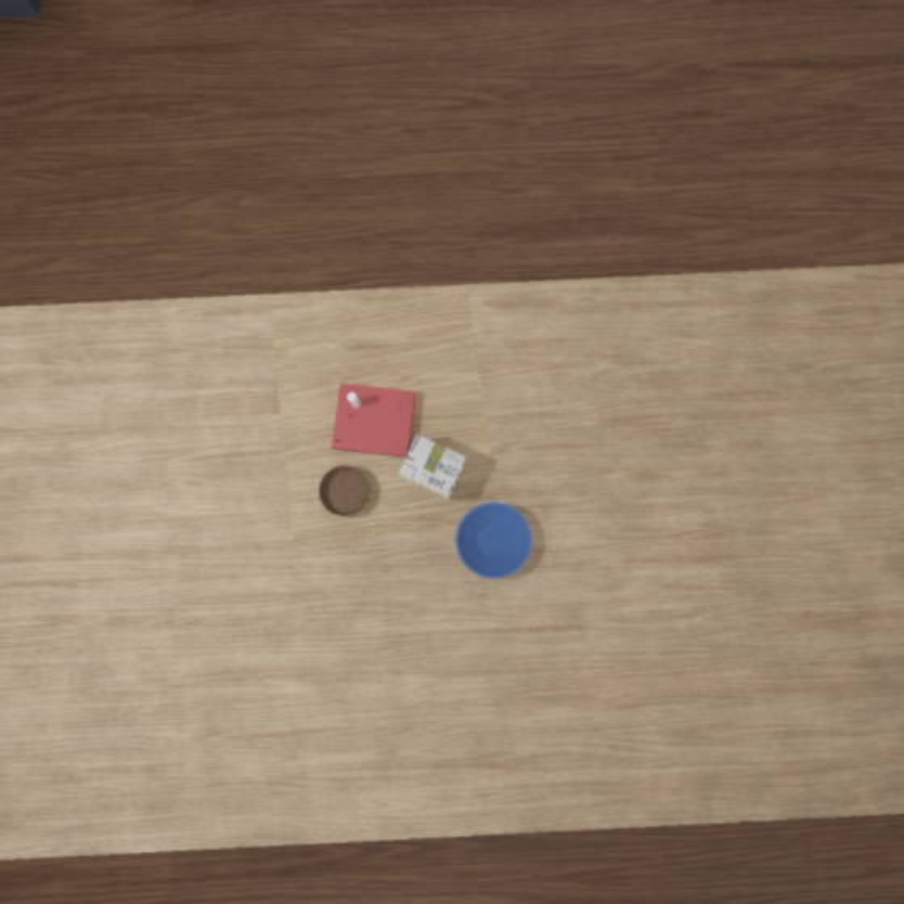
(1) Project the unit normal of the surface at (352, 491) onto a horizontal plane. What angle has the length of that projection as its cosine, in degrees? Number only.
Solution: 90
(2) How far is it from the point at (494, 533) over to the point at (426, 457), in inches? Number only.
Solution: 6.4
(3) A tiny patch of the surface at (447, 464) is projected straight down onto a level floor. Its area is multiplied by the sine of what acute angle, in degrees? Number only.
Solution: 90
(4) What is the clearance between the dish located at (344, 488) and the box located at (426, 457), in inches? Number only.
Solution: 1.9
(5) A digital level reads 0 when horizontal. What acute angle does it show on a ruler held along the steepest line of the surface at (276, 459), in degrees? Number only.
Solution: 1
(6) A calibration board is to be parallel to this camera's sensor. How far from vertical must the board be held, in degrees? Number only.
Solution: 82
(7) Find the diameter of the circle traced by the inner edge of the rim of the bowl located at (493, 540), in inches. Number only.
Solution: 4.1
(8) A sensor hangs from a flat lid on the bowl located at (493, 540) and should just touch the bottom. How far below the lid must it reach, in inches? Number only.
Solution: 1.1
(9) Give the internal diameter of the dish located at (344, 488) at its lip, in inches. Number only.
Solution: 3.0
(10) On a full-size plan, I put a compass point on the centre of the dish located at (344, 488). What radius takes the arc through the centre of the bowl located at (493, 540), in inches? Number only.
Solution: 9.3
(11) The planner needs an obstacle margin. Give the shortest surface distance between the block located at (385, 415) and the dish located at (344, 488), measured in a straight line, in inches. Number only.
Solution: 1.0
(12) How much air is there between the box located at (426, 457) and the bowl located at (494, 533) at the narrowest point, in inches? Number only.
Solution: 1.4
